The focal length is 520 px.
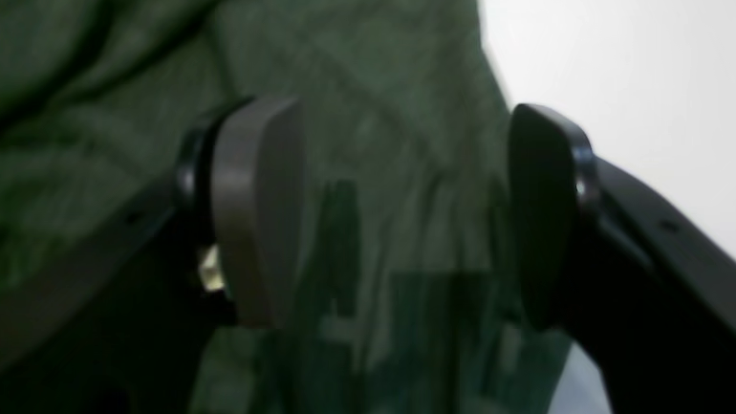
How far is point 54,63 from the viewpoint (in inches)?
7.69

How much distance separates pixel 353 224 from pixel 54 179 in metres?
0.113

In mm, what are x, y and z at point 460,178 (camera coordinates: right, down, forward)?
(32, -10, 176)

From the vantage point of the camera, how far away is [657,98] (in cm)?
16.8

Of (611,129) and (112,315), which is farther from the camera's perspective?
(611,129)

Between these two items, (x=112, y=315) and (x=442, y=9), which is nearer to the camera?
(x=112, y=315)

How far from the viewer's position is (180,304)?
8.7 centimetres

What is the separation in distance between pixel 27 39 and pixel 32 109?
26 millimetres

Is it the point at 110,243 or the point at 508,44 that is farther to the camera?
the point at 508,44

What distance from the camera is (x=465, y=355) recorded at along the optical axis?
0.178 m

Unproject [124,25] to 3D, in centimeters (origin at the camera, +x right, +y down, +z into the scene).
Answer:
(-8.8, -6.7, 19.4)

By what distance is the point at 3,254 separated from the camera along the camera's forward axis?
206 millimetres

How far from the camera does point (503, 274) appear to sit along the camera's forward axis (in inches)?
6.86

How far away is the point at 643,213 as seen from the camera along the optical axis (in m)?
0.077

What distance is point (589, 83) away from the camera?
0.171 metres

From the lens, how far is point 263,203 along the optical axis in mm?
90

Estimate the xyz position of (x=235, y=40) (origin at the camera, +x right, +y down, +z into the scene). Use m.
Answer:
(-0.047, -0.059, 0.187)

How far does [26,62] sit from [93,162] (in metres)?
0.044

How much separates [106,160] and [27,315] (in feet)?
0.484

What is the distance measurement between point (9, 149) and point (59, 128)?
0.021 meters

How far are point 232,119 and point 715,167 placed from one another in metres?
0.157
